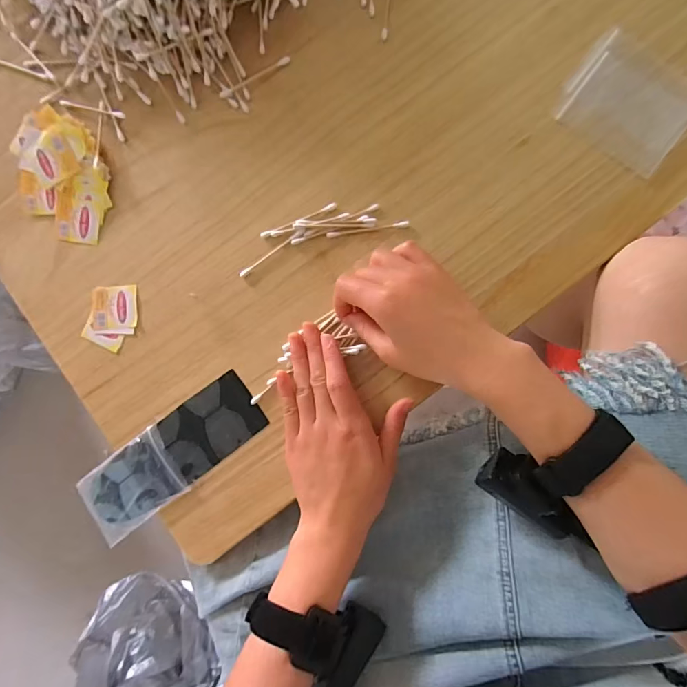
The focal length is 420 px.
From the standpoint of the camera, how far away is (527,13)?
361 mm

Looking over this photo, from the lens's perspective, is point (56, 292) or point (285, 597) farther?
point (56, 292)

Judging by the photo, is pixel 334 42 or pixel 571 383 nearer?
pixel 571 383

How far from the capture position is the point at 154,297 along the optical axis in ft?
1.33

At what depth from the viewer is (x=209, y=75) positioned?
396mm

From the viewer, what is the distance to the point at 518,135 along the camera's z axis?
35.8 cm

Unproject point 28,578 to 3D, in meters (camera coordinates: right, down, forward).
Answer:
(-0.791, 0.598, 1.137)

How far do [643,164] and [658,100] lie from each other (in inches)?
2.34

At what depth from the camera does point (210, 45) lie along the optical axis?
398 millimetres

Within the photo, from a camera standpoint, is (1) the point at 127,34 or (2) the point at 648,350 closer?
(2) the point at 648,350

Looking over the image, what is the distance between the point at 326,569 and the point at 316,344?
0.17 m

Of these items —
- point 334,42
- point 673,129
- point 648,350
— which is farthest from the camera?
point 334,42

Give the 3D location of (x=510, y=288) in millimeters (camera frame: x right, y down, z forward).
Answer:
(145, -47, 350)

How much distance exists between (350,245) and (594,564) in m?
0.32

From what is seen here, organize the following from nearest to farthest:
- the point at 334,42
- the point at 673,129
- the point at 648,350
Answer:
the point at 648,350 < the point at 673,129 < the point at 334,42

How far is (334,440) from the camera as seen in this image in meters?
0.34

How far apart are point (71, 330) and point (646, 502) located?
0.48 m

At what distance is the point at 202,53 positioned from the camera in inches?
15.64

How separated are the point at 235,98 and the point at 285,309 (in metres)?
0.20

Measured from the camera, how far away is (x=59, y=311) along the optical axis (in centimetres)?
41.5

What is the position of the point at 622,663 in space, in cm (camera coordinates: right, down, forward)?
(20.1, 23.0, 28.2)

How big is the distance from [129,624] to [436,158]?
1041 mm

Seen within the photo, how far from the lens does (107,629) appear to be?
787mm
